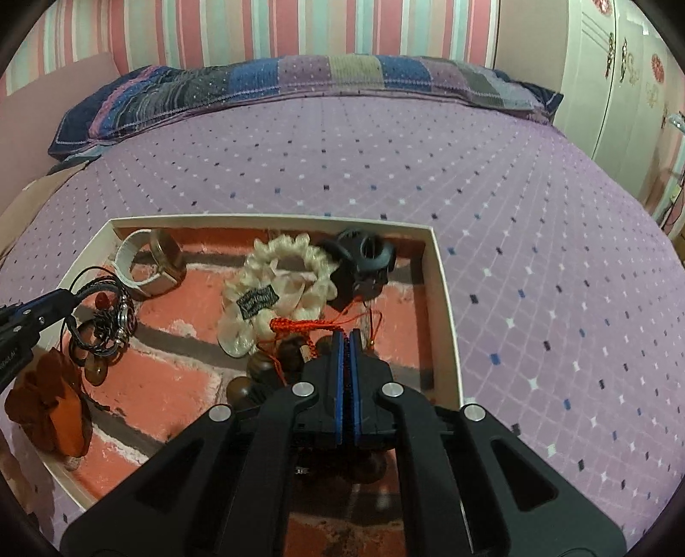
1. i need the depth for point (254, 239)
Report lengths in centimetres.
approx. 21.0 centimetres
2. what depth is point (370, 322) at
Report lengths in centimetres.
approx. 16.9 centimetres
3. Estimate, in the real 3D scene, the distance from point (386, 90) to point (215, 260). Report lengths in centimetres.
approx. 77.0 centimetres
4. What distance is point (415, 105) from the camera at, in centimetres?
approx. 61.7 centimetres
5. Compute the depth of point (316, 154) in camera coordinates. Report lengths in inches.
approx. 13.4 inches
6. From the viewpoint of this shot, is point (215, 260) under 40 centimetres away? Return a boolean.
true
